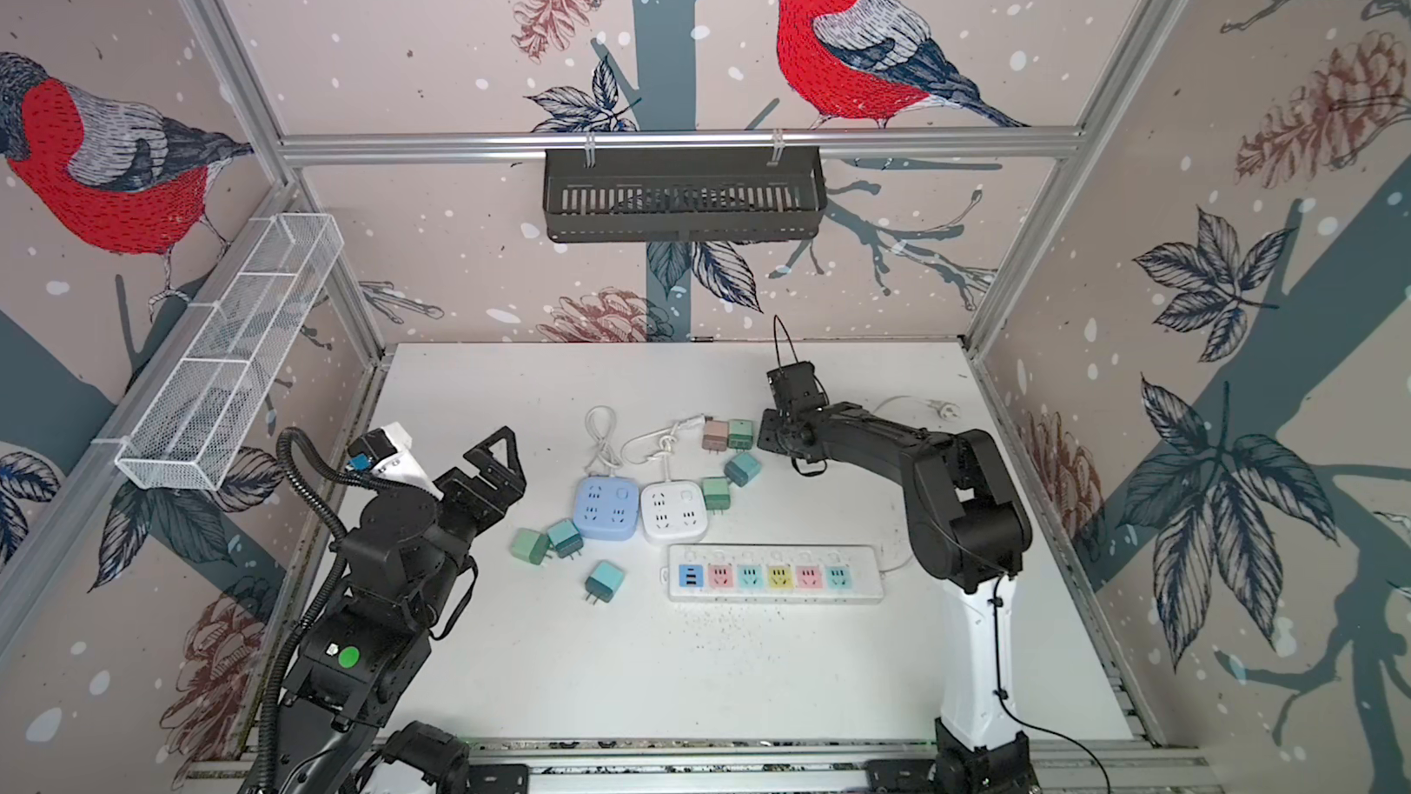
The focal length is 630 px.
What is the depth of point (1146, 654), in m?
0.856
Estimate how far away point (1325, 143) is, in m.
0.592
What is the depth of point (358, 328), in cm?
120.6
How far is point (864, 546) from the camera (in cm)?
94.2
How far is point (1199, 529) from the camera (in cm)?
75.2
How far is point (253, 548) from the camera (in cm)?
91.4
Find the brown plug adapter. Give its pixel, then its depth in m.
(716, 433), 1.077 m
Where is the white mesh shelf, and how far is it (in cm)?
(232, 350), 80.4 cm
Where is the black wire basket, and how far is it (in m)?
(588, 196), 0.954 m
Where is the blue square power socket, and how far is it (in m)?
(606, 508), 0.970 m
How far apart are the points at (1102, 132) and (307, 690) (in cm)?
117.5
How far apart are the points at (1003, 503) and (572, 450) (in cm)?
67.0
